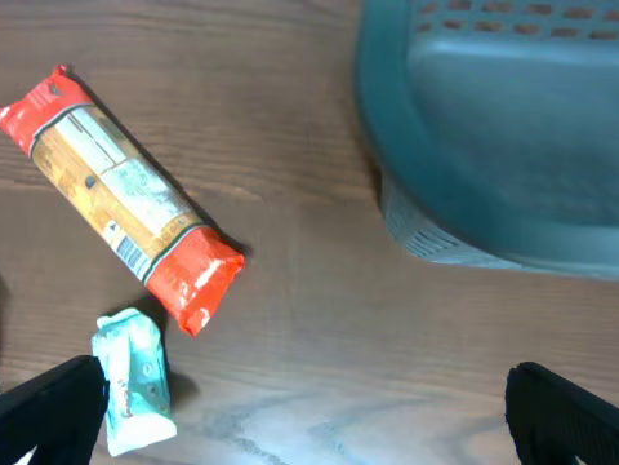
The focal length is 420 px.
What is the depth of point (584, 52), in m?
0.411
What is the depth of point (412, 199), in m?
0.136
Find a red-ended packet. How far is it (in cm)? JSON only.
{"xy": [169, 247], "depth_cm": 37.6}
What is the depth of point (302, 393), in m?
0.385
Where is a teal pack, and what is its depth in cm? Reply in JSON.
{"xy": [127, 342], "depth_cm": 35.6}
